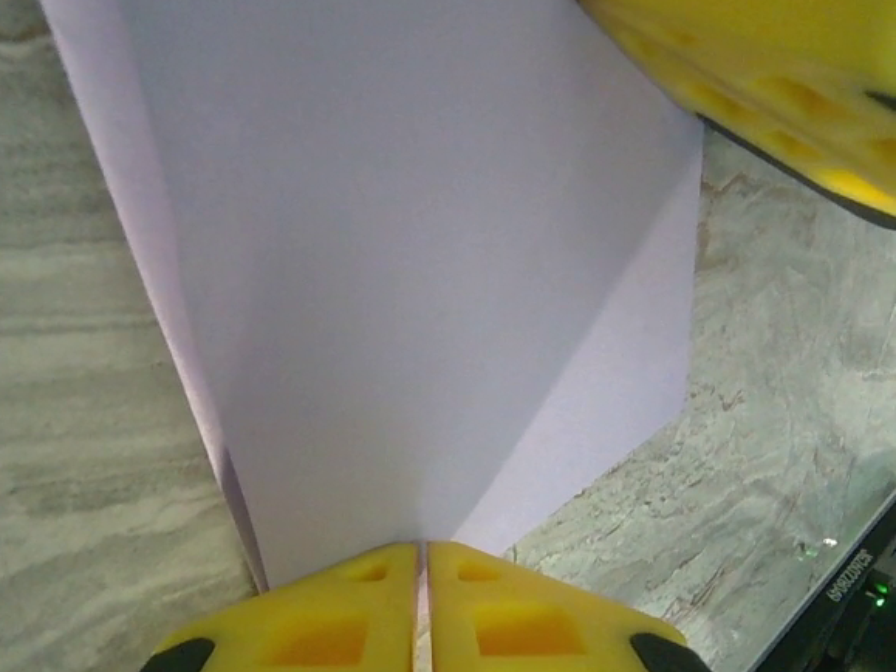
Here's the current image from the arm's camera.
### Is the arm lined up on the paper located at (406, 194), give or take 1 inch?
no

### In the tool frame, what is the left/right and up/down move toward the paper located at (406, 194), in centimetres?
0.2 centimetres left, 5.6 centimetres up

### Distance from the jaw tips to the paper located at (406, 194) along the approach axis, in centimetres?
0.7 centimetres

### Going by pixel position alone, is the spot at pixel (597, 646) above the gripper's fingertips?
no

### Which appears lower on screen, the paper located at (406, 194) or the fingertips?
the fingertips

